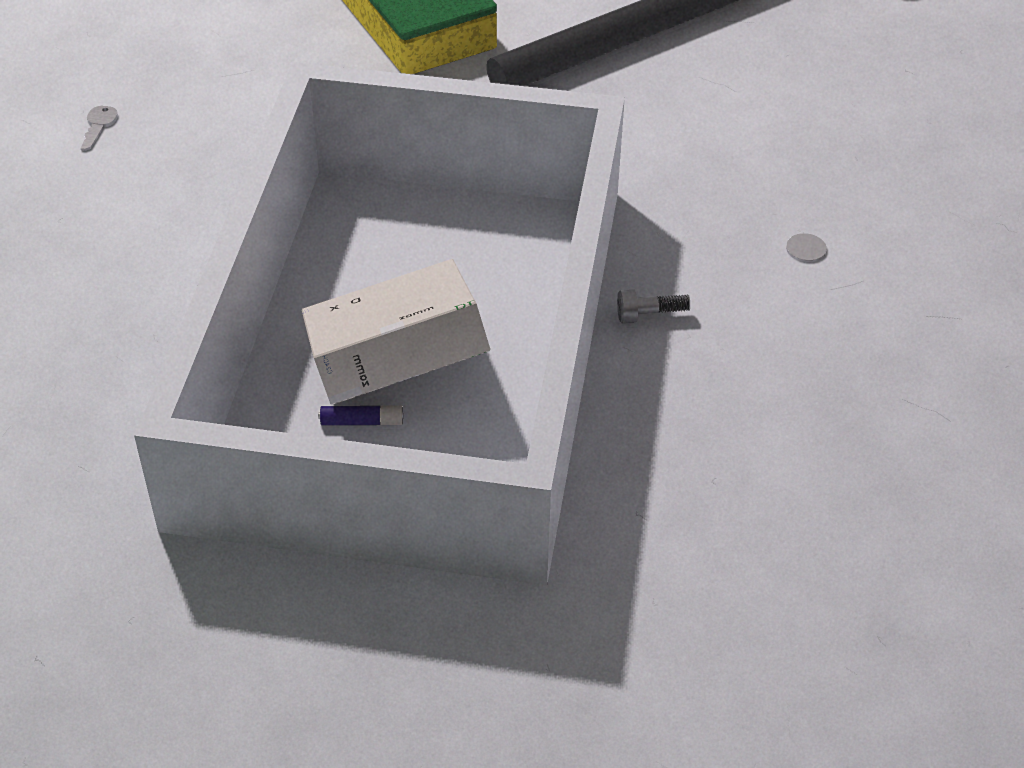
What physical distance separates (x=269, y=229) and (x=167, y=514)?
0.186m

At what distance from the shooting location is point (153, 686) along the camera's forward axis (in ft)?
2.505

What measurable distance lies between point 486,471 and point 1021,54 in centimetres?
56.9

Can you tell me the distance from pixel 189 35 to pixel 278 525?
452mm

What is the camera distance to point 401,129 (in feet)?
3.208

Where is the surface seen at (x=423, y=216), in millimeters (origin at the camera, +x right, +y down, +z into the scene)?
(-54, -102, 986)

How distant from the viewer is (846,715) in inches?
29.76

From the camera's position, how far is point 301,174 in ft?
3.184

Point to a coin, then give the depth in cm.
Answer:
(806, 247), 97.1 cm

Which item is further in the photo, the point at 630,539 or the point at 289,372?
the point at 289,372

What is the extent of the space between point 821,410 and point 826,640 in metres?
0.150

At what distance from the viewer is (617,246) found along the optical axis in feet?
3.194

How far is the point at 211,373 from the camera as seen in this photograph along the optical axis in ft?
2.743

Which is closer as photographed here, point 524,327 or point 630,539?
point 630,539

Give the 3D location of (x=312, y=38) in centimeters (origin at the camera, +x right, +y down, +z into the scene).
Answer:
(-13.7, -23.7, 111.4)

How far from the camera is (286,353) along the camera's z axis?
0.907 metres

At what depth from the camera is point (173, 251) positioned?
967 mm

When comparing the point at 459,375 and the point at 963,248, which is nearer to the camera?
the point at 459,375

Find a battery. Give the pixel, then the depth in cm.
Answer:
(360, 415), 86.4 cm
